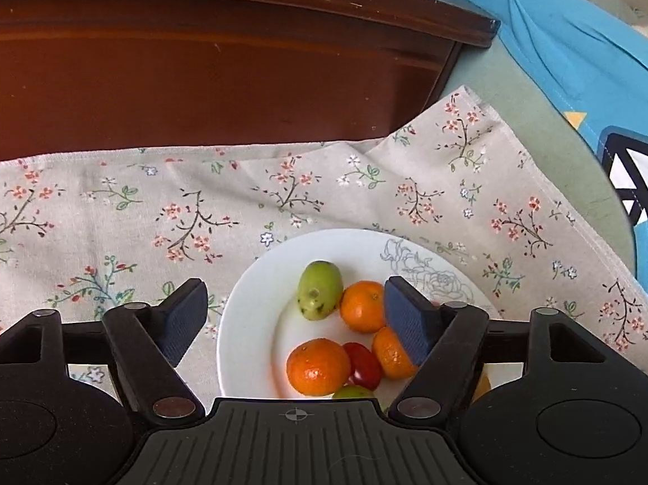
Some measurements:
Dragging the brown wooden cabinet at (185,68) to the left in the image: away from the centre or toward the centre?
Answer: away from the centre
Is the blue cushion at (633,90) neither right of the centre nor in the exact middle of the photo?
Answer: no
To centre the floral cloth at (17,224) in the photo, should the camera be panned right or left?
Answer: left
